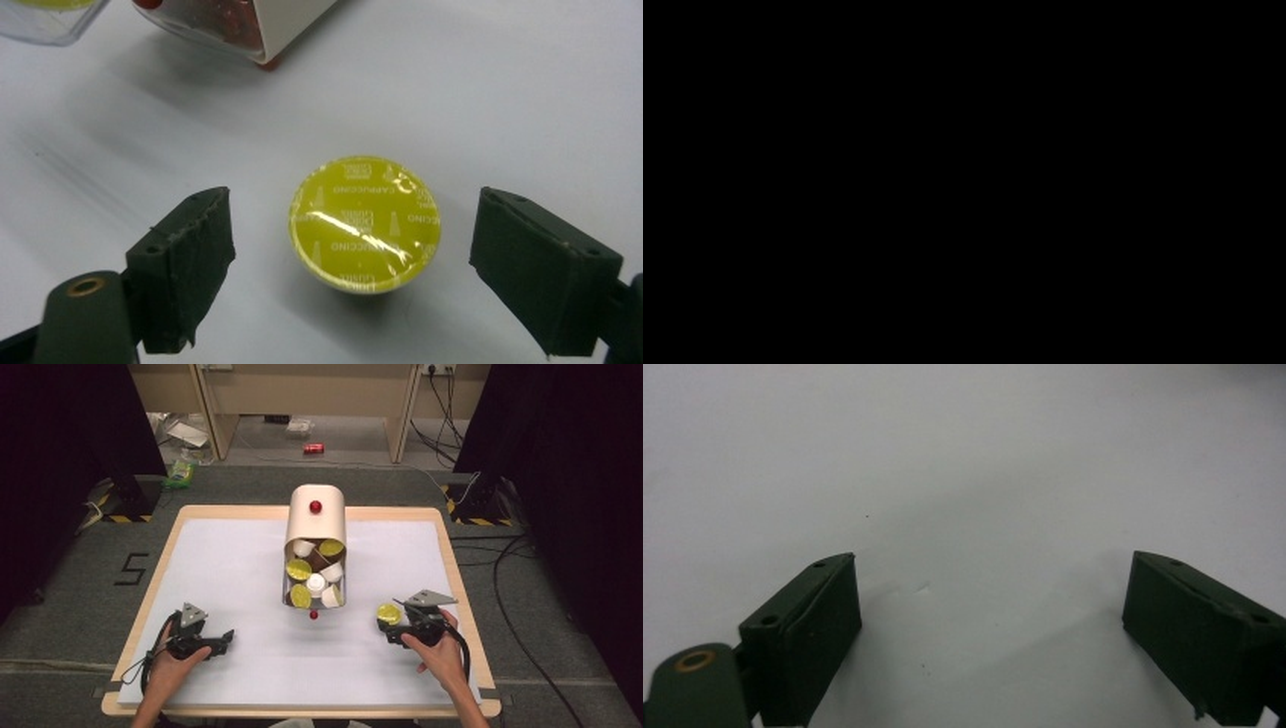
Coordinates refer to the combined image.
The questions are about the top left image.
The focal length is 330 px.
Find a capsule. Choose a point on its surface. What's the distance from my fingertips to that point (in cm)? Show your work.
Where the fingertips would meet: pixel (346, 207), depth ≈ 11.2 cm
Capsule: pixel (364, 223), depth ≈ 12.4 cm
Forward = object depth - fingertip depth = 12.4 - 11.2 = 1.2 cm
Right of the fingertips ≈ 0.8 cm
Down from the fingertips ≈ 0.7 cm
Total distance = sqrt(forward^2 + right^2 + down^2) = sqrt(1.2^2 + 0.8^2 + 0.7^2) = 1.6 cm
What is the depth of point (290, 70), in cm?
21.7
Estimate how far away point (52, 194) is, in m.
0.176
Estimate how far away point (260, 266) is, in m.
0.148
